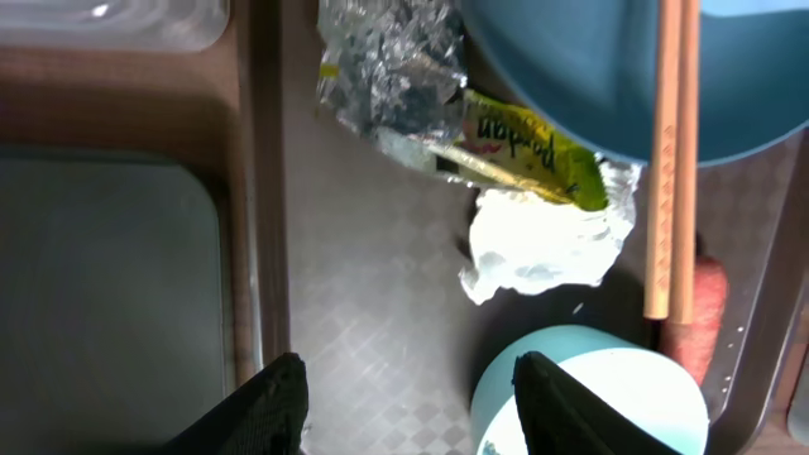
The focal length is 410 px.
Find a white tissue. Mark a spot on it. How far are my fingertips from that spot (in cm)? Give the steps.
Where the fingertips would meet: at (403, 373), depth: about 9.5 cm
White tissue: at (546, 245), depth: about 18.1 cm
Forward = object depth - fingertip depth = 18.1 - 9.5 = 8.6 cm
Right of the fingertips: about 6.2 cm
Down from the fingertips: about -2.6 cm
Distance = sqrt(forward^2 + right^2 + down^2) = sqrt(8.6^2 + 6.2^2 + (-2.6)^2) = 10.9 cm
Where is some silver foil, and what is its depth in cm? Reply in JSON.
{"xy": [392, 84], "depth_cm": 17.2}
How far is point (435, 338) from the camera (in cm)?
22.0
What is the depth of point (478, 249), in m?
0.191
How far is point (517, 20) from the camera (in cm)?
18.1
